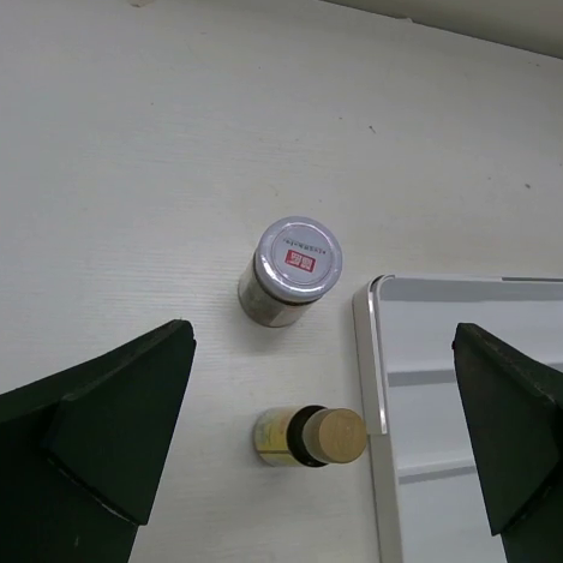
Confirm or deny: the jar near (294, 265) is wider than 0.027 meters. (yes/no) yes
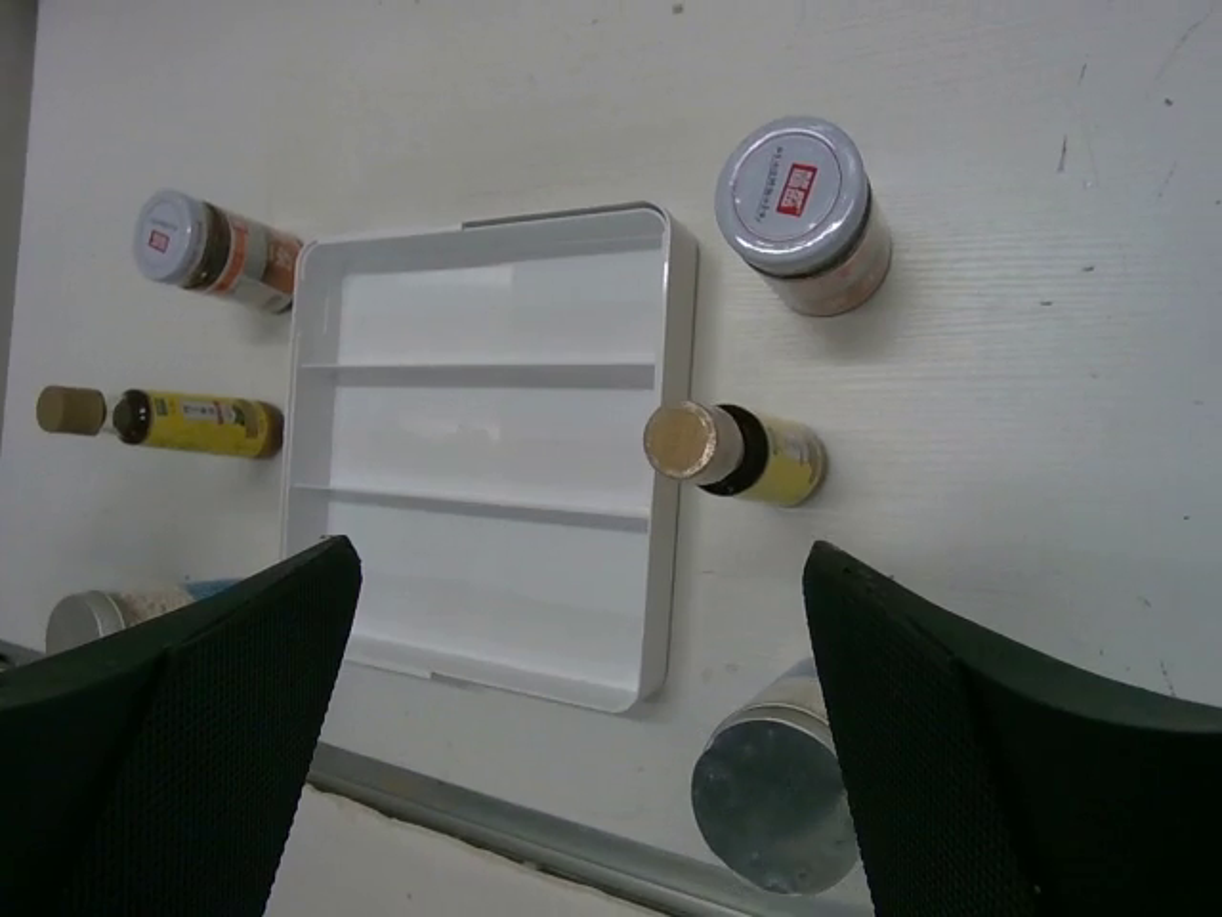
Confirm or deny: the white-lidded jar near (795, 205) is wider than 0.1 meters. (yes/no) no
